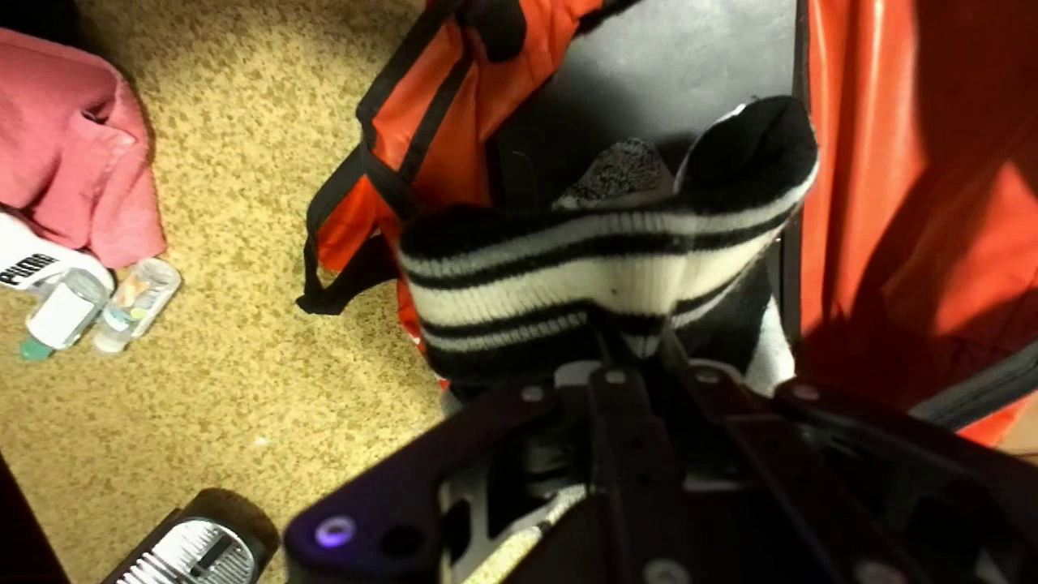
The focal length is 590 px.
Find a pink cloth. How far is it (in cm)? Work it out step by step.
Location: (77, 181)
Endpoints: (82, 51), (82, 247)
Size in pixels = 247 - 51 = 196 px
Actual size ≈ 15.1 cm
Depth = focal length × actual size / size in pixels = 590 × 15.1 / 196 = 45.5 cm
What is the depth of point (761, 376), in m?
0.167
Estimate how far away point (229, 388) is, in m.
0.547
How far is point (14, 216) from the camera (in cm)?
45.0
